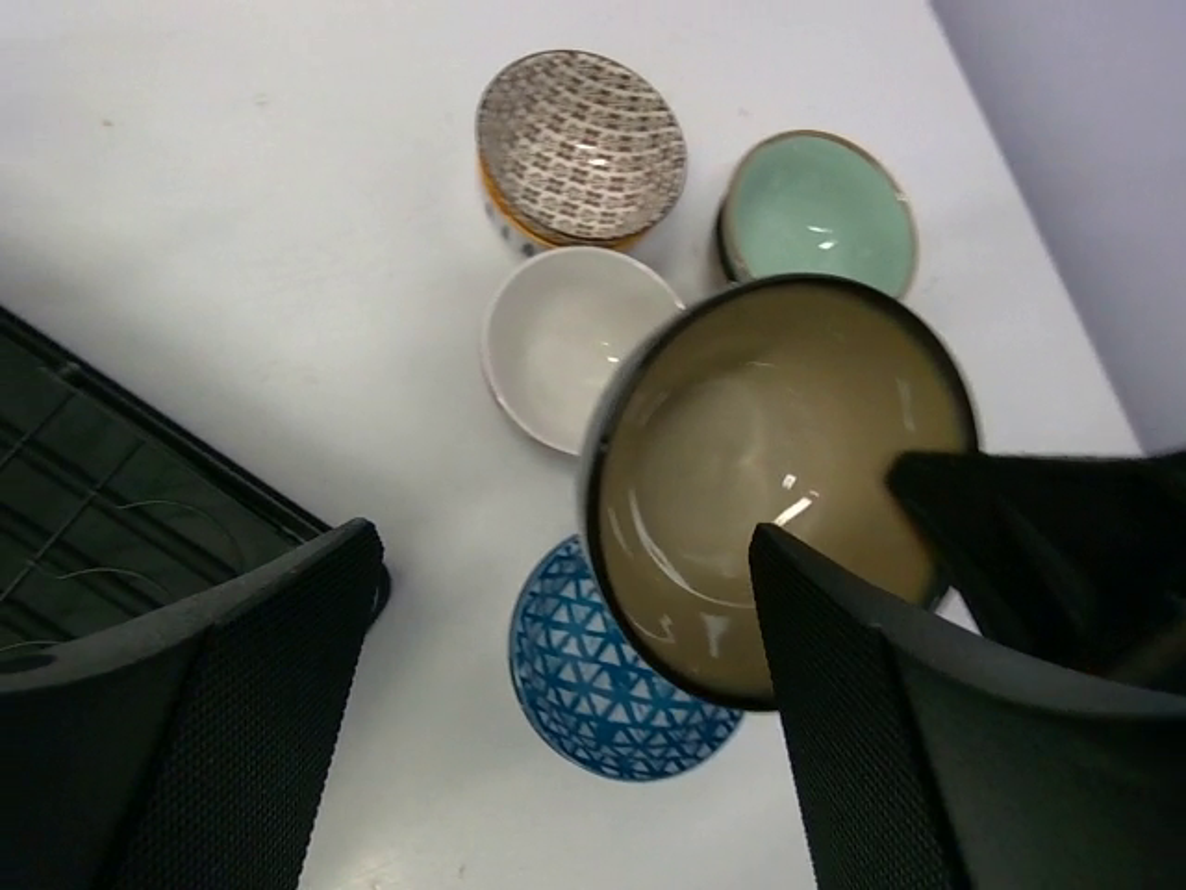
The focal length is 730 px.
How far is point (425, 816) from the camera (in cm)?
36.2
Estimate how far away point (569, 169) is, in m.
0.402
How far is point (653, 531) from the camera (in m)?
0.235
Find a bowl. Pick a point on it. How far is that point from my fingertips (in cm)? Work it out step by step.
Where the fingertips would meet: at (561, 536), depth ≈ 14.9 cm
Bowl: at (595, 703), depth ≈ 36.5 cm
Forward = object depth − fingertip depth = 36.5 − 14.9 = 21.6 cm
Right of the fingertips ≈ 0.9 cm
Down from the fingertips ≈ 11.0 cm
Total distance = √(forward² + right² + down²) = √(21.6² + 0.9² + 11.0²) = 24.3 cm
